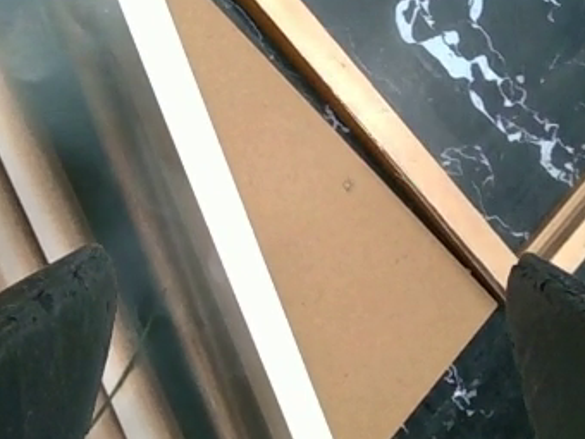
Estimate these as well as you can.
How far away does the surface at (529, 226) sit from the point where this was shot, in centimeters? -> It's about 37.1cm away.
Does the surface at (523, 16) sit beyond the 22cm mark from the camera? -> yes
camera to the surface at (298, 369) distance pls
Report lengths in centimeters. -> Its depth is about 33.5cm.
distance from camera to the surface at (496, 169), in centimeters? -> I'd estimate 36.1cm.
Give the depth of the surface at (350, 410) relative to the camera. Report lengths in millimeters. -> The surface at (350, 410) sits about 347mm away.
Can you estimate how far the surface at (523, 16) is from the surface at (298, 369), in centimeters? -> Looks like 20.0cm.
